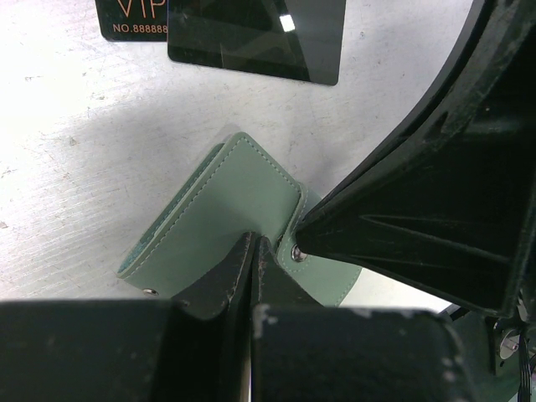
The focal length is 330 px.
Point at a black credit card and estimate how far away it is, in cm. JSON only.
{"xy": [126, 20], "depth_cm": 12.4}
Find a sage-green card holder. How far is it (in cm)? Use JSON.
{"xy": [239, 192], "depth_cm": 14.5}
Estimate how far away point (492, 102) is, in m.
0.076
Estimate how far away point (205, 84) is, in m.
0.142
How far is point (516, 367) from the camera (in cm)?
31.1
